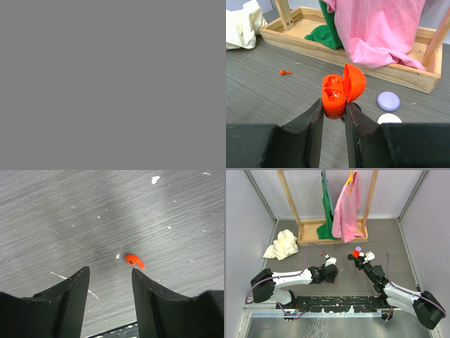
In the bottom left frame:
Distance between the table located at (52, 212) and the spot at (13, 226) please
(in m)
About 0.054m
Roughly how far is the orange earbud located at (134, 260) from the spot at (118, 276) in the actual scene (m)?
About 0.033m
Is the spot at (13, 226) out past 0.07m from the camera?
Yep
